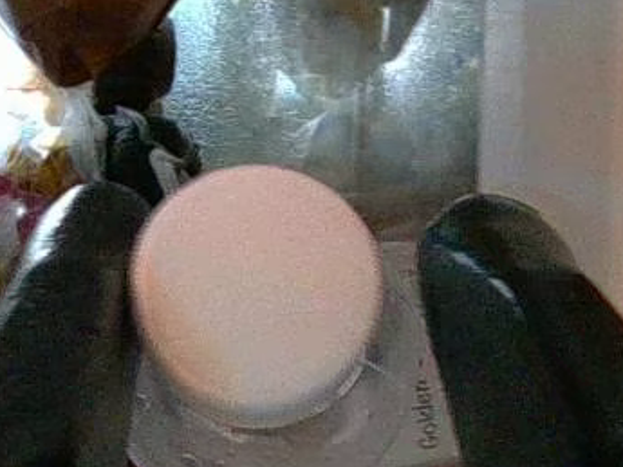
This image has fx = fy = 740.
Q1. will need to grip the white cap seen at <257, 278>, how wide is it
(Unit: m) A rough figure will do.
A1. 0.03 m

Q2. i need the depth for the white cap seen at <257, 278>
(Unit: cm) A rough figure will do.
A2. 9 cm

